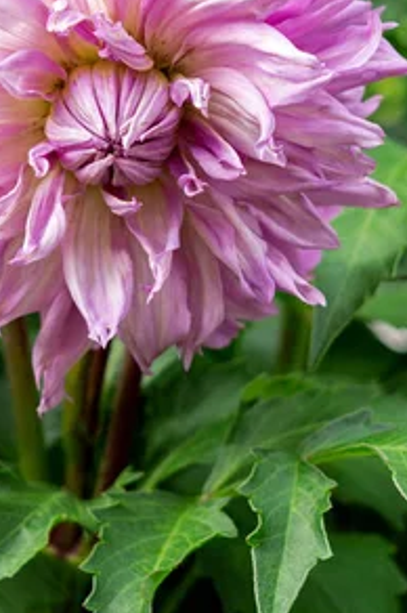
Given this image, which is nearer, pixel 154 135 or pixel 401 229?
pixel 154 135

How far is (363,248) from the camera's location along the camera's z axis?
0.53 m

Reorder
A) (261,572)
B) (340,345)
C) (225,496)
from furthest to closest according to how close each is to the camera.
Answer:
(340,345) > (225,496) > (261,572)

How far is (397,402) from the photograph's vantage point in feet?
1.74

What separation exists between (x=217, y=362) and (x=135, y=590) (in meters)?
0.25

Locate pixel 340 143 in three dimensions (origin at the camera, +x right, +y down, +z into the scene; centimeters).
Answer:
(4, -5, 43)

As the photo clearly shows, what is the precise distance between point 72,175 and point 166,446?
0.62 ft

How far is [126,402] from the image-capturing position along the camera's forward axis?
0.54 m

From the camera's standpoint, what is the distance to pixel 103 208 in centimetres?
44

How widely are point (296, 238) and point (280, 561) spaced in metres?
0.11

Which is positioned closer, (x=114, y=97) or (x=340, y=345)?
(x=114, y=97)

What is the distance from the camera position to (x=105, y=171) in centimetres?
42

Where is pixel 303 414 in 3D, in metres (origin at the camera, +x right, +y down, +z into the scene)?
(0.04, 0.04, 0.53)

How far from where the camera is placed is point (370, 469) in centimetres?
58

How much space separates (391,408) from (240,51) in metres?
0.17

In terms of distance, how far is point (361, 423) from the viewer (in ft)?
1.57

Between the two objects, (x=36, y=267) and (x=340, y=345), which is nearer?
(x=36, y=267)

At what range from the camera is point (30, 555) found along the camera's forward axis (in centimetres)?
44

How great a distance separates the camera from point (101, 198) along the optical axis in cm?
44

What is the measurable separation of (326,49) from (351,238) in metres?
0.11

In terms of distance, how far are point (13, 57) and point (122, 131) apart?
4cm

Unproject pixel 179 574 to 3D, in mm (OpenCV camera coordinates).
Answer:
(-11, 125, 632)

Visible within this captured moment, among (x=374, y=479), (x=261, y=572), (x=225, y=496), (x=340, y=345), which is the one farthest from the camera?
(x=340, y=345)
